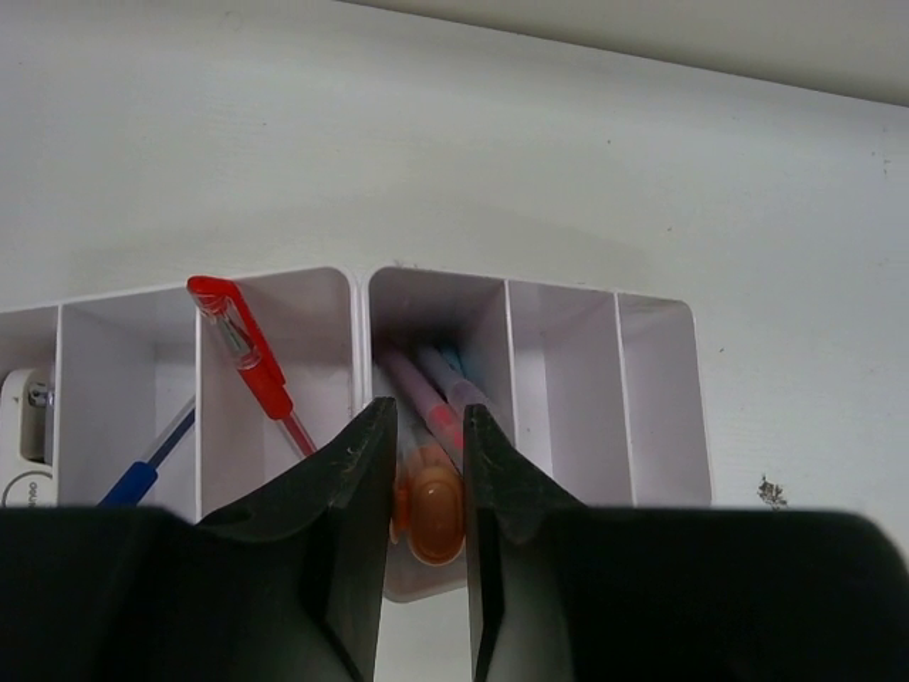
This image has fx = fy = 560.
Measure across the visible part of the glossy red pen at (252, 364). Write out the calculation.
Real span ~ 1.3 cm
Opposite edges: (239, 373), (271, 353)
Span in the image = sqrt((271 - 239)**2 + (373 - 353)**2) = 38 px
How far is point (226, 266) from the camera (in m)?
0.280
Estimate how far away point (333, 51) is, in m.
0.303
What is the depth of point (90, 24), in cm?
28.4
